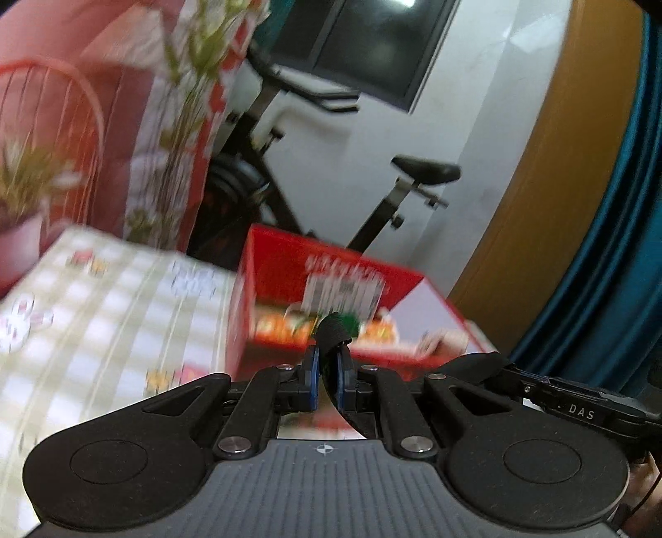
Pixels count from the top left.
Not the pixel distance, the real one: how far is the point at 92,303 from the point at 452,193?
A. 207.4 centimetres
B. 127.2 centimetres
B
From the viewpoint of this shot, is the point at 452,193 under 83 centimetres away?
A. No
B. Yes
A
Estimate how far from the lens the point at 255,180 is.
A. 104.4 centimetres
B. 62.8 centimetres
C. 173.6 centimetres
A
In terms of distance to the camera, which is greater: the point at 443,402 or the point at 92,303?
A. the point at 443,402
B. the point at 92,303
B
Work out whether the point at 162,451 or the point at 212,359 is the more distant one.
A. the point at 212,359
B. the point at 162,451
A
